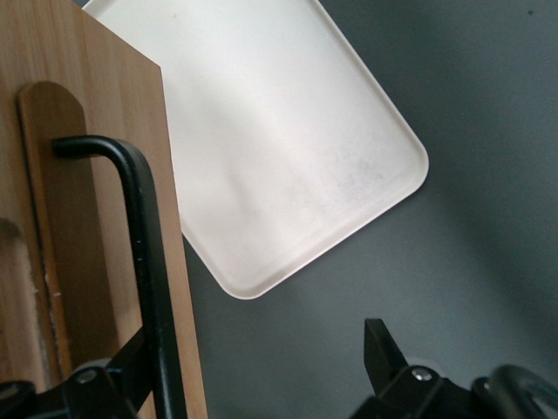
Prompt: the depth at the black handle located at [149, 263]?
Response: Approximately 4.7 inches.

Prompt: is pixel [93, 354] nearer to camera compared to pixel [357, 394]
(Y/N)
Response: Y.

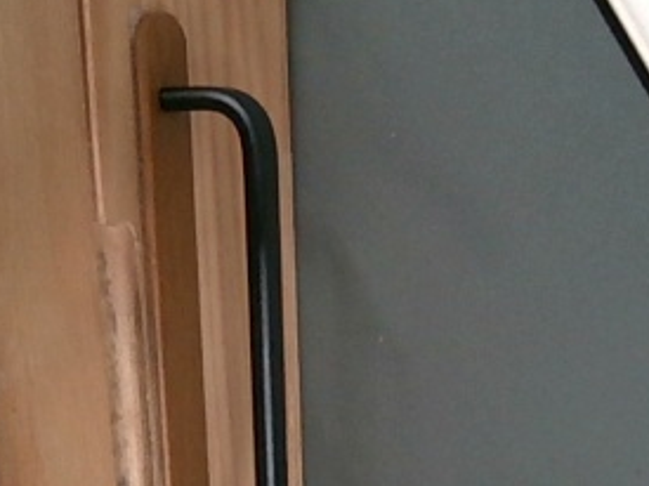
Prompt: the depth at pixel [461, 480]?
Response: Approximately 15.8 inches.

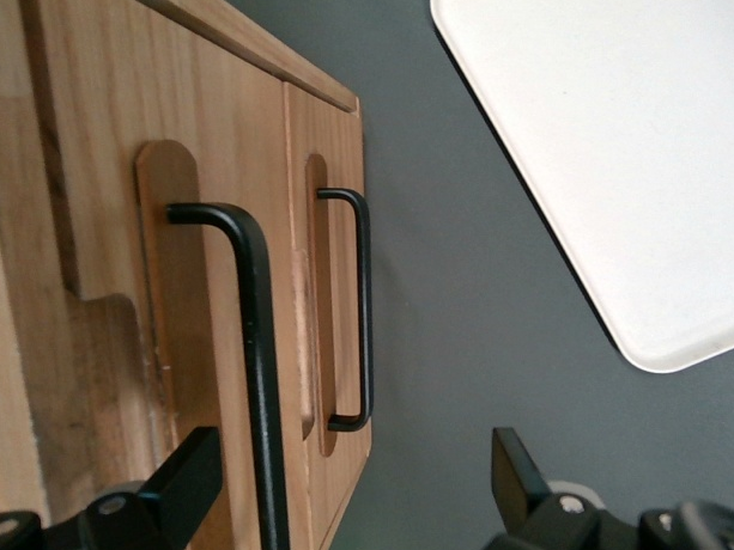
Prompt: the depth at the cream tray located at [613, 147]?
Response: Approximately 14.4 inches.

